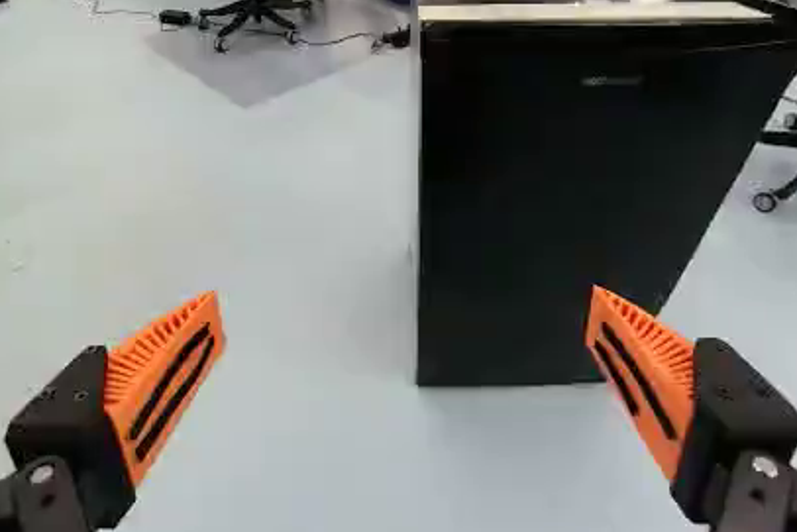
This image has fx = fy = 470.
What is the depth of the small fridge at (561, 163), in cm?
66.2
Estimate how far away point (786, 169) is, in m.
1.653
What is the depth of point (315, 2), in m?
2.968
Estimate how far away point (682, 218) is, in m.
0.723
